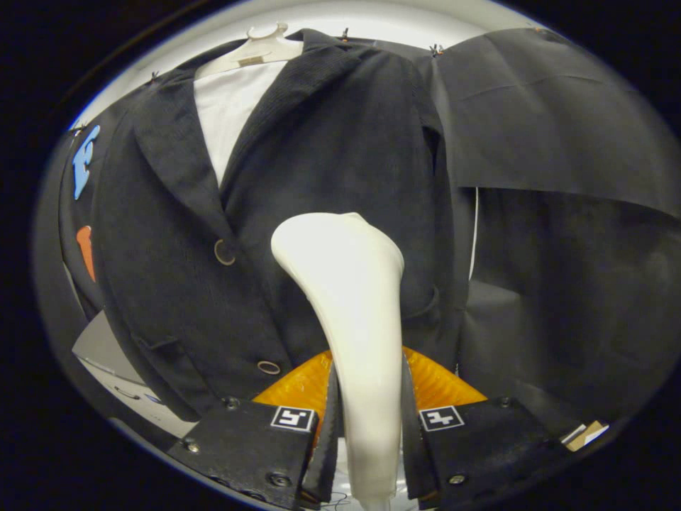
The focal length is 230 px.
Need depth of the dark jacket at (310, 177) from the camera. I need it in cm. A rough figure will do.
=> 17 cm
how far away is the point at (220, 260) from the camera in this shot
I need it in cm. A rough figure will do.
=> 17 cm
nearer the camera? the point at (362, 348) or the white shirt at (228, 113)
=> the point at (362, 348)
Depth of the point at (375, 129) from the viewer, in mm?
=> 176 mm
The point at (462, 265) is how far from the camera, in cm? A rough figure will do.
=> 72 cm
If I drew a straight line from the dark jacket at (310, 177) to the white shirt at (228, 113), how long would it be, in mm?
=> 114 mm
